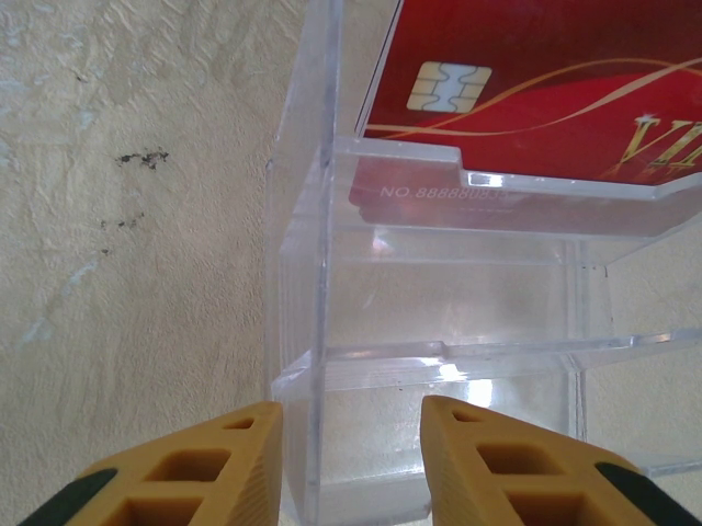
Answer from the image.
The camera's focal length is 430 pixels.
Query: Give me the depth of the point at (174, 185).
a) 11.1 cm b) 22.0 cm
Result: a)
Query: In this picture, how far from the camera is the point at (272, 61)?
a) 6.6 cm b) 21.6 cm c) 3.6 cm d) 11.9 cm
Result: d)
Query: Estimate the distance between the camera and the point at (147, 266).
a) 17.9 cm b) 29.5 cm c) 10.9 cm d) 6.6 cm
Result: c)
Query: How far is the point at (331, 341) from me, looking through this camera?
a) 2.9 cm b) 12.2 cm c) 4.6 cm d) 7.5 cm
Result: b)
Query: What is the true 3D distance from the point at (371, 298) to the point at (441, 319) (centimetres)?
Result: 2.4 cm
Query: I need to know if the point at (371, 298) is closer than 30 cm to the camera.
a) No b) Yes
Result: b)
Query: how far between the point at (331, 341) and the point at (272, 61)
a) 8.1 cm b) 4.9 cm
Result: a)
